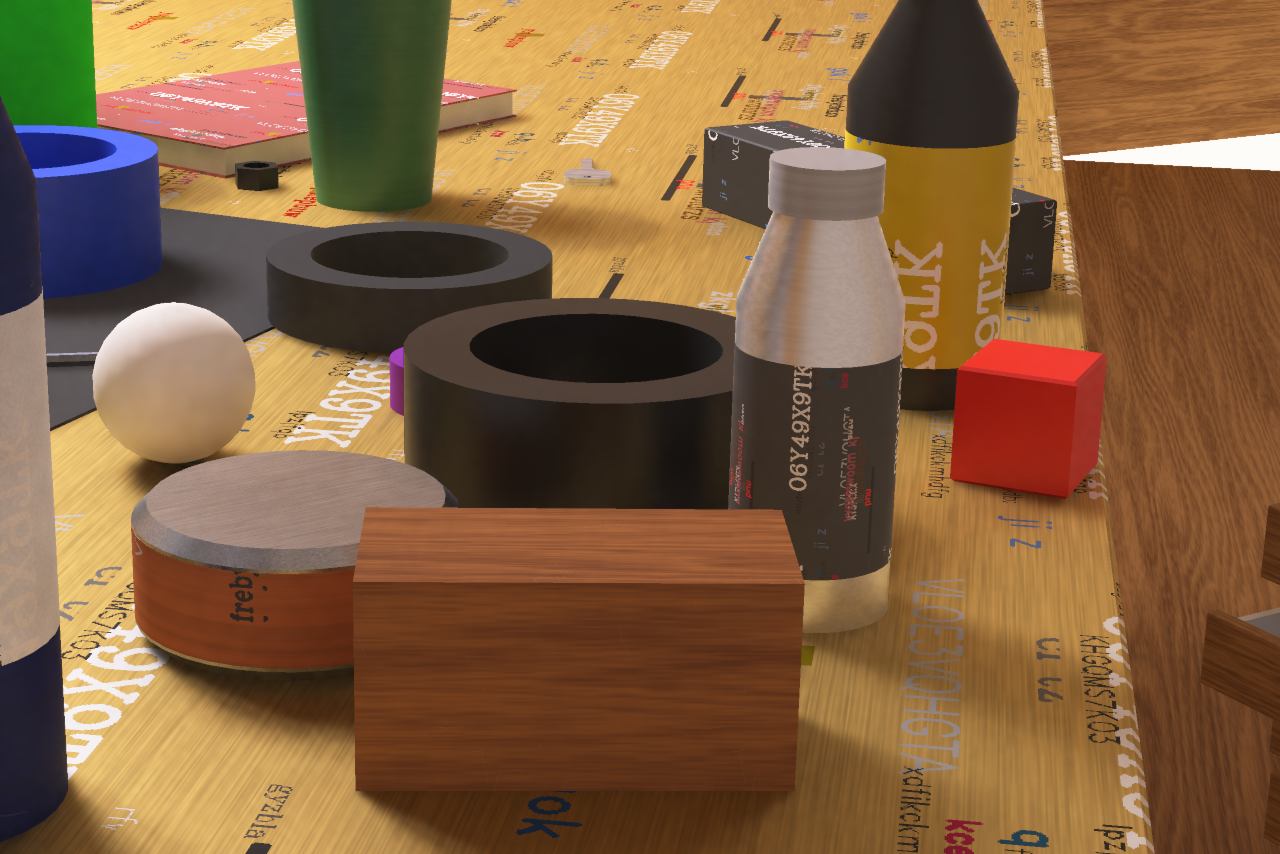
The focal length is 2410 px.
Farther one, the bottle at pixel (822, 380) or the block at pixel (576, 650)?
The bottle

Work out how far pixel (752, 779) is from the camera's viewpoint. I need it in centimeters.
Roughly 54.6 cm

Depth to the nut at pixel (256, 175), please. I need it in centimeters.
Roughly 113.6 cm

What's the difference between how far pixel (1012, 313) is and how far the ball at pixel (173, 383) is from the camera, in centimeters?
Roughly 22.9 cm

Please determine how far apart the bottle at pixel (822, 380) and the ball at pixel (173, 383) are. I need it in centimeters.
Roughly 21.9 cm

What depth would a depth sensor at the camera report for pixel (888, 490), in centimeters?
Roughly 63.6 cm

